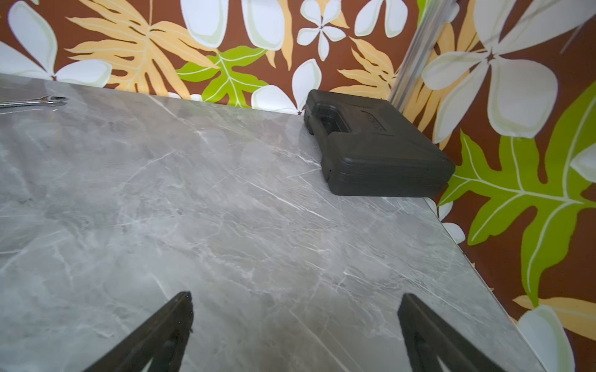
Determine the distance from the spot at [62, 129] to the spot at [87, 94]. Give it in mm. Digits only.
119
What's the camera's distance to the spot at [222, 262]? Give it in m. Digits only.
0.206
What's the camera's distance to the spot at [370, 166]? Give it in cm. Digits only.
27.3
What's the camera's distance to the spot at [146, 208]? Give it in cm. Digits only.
23.4
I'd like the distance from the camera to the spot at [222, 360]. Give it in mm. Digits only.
155
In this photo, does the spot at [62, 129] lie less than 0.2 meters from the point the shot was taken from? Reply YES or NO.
NO.
